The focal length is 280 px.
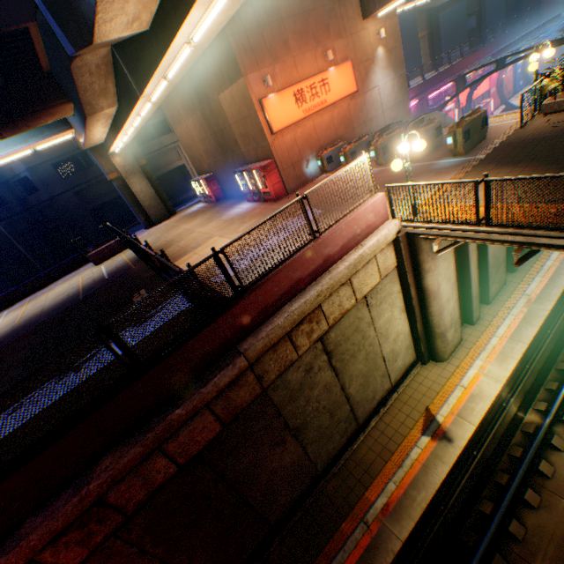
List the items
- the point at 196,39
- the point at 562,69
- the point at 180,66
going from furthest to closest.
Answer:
the point at 562,69 → the point at 180,66 → the point at 196,39

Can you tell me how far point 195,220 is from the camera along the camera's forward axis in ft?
66.0

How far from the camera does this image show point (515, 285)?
12.7 meters

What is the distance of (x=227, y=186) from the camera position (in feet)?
69.4

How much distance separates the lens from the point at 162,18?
21.0ft

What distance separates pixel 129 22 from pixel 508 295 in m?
16.1

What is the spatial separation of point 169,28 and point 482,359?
45.7ft

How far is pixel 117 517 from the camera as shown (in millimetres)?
5566

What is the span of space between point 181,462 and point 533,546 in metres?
9.32

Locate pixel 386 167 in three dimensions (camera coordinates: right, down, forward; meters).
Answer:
(4.86, -5.31, 13.12)

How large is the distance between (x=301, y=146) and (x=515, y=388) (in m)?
14.5

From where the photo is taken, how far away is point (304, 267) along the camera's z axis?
7176 millimetres

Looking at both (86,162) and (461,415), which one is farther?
(86,162)

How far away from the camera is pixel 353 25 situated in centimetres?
1586

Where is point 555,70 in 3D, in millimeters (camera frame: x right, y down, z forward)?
(9870, -7613, 10172)

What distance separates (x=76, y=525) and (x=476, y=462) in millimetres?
10755

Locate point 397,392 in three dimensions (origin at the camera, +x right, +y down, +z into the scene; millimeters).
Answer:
(4397, 4228, 10781)

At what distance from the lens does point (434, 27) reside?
39.1m

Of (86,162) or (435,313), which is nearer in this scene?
(435,313)

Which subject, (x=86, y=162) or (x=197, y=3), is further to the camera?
(x=86, y=162)

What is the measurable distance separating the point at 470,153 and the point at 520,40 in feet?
97.5

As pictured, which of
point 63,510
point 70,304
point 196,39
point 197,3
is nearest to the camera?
point 63,510

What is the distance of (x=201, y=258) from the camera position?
1278cm
